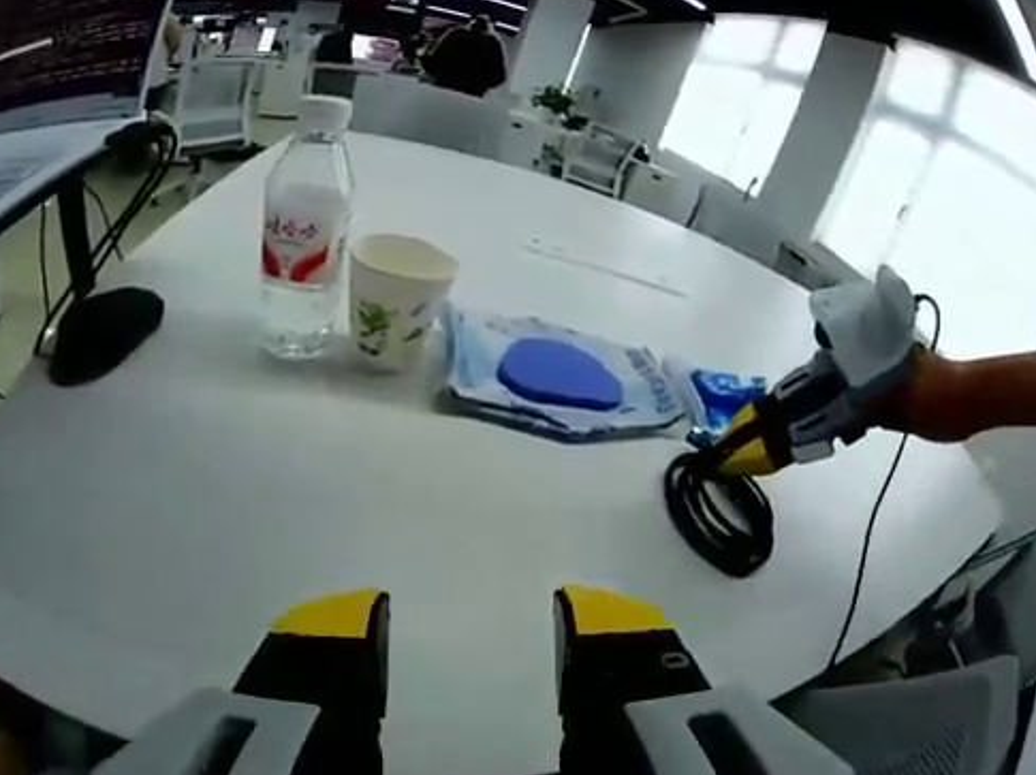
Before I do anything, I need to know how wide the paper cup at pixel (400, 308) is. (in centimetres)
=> 5.9 centimetres.
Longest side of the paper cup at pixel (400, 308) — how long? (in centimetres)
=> 9.2 centimetres.
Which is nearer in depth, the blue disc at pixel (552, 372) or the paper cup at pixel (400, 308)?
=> The paper cup.
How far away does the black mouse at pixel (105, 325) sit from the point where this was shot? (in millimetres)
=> 236 millimetres.
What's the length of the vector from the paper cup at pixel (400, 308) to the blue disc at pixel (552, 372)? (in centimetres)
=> 13.8 centimetres.
